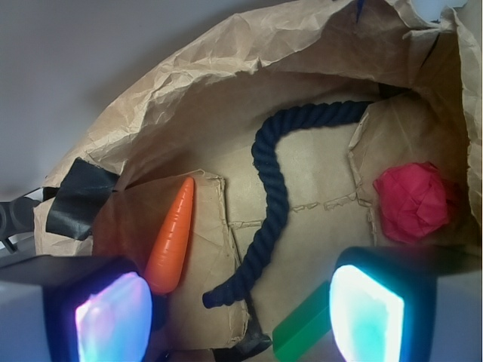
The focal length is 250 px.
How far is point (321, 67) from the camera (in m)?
0.149
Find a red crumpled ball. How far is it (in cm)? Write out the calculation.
Position in the image: (413, 203)
Endpoints: (380, 209), (460, 194)
Span in pixels = sqrt((460 - 380)^2 + (209 - 194)^2) = 81 px
Physical span: about 5.0 cm
Distance = focal length * physical span / span in pixels = 250 * 5.0 / 81 = 15.4 cm
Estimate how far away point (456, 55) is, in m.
0.092
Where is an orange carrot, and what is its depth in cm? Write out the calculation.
Position in the image: (171, 237)
Endpoints: (156, 294), (194, 180)
Span in pixels = sqrt((194 - 156)^2 + (294 - 180)^2) = 120 px
Physical span: about 9.9 cm
Distance = focal length * physical span / span in pixels = 250 * 9.9 / 120 = 20.6 cm
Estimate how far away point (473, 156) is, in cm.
9.4
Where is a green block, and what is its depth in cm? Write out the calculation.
Position in the image: (302, 331)
Endpoints: (293, 311), (320, 339)
Span in pixels = sqrt((320 - 293)^2 + (339 - 311)^2) = 39 px
Physical span: about 2.8 cm
Distance = focal length * physical span / span in pixels = 250 * 2.8 / 39 = 17.9 cm
